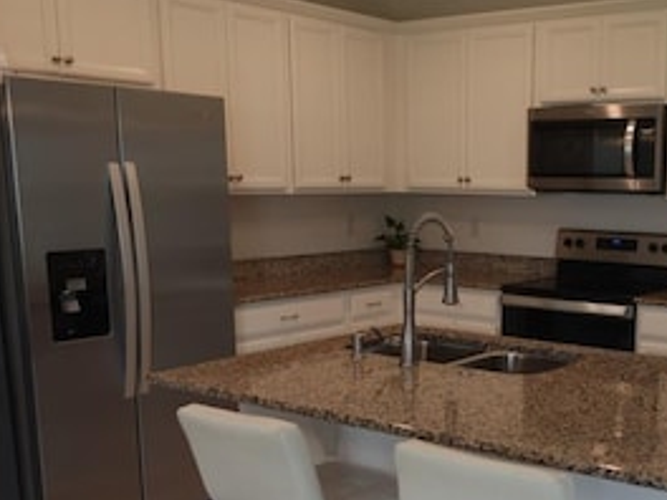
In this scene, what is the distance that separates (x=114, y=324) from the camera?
3468 mm

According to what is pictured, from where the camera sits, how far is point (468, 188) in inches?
192

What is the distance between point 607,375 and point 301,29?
2860mm

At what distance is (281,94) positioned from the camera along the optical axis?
15.0ft

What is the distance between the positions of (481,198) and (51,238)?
2659mm

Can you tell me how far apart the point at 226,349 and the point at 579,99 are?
82.5 inches

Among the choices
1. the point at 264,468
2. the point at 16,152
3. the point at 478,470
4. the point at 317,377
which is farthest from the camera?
the point at 16,152

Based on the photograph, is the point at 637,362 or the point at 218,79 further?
the point at 218,79

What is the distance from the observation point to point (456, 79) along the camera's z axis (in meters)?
4.89

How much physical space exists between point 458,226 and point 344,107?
1042 millimetres

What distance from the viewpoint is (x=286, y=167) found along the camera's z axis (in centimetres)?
461

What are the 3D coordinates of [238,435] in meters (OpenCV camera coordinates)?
(-0.20, 0.40, 1.97)

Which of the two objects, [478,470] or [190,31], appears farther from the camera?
[190,31]

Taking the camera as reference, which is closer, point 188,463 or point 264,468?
point 264,468

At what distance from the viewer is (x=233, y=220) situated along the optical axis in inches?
189

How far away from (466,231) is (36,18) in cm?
257

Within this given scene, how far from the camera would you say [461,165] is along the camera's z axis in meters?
4.91

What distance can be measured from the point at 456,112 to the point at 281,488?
3.30 m

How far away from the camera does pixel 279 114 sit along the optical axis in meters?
4.56

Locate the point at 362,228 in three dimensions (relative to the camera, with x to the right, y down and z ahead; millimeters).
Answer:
(187, -122, 5442)

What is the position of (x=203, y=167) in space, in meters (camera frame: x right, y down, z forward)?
(-0.49, -0.31, 3.74)

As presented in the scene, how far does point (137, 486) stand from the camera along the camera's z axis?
11.8 ft

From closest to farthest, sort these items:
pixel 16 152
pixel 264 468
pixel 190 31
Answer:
pixel 264 468
pixel 16 152
pixel 190 31
